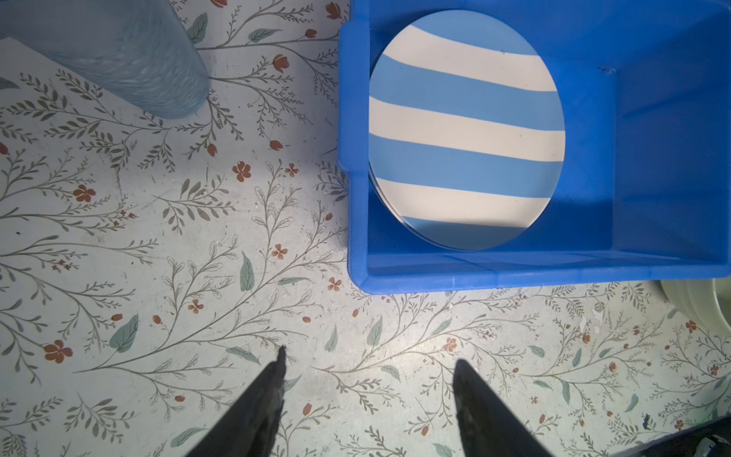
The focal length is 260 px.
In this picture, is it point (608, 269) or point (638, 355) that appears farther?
point (638, 355)

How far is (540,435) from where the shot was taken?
312mm

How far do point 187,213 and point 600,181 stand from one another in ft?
1.532

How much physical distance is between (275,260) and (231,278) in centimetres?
4.2

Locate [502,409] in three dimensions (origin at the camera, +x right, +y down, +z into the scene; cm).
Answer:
(3.7, 4.6, 7.0)

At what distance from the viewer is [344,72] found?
0.165 meters

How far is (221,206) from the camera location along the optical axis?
0.790 ft

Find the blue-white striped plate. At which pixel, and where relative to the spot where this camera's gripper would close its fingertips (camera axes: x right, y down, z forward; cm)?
(467, 130), offset (9.6, -13.7, 14.6)

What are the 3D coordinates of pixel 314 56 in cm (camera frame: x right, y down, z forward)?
(-5.1, -16.0, 25.5)

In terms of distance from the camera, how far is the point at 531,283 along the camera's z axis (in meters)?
0.192

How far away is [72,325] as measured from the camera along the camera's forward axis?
0.219 m

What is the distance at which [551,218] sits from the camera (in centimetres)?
30.7

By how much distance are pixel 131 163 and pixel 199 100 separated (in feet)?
0.260

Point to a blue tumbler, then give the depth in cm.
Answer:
(118,59), 14.4 cm

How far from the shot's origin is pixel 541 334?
31.1 centimetres

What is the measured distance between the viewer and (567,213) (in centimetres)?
31.2

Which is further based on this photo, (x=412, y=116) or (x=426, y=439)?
(x=426, y=439)

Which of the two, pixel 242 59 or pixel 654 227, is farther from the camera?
pixel 654 227
